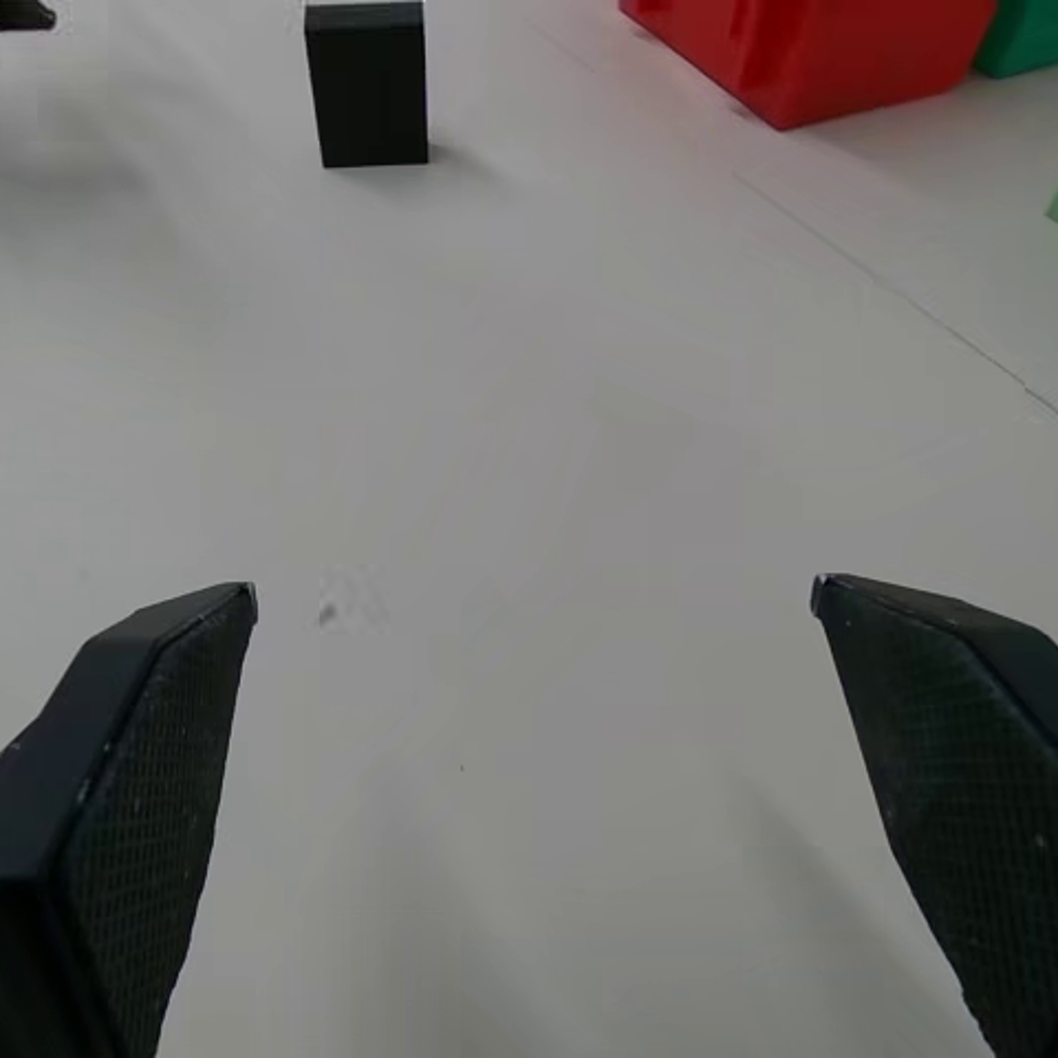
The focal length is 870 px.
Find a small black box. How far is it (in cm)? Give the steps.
Location: (364, 45)
Endpoints: (313, 86), (423, 81)
Size in the image = sqrt((423 - 313)^2 + (86 - 81)^2) = 110 px
Physical size ≈ 4.1 cm
Depth = focal length * physical size / size in the image = 870 * 4.1 / 110 = 32.4 cm
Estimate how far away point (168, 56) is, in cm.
39.9
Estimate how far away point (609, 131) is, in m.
0.37
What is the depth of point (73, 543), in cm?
22.7
